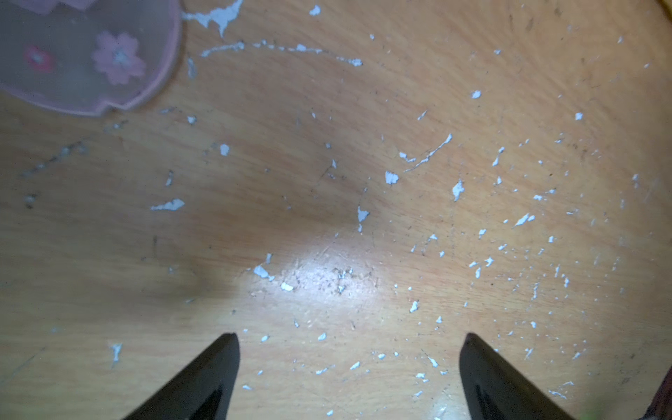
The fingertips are 1.6in off the table.
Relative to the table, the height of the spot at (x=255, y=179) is 0.0in.
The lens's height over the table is 4.5in.
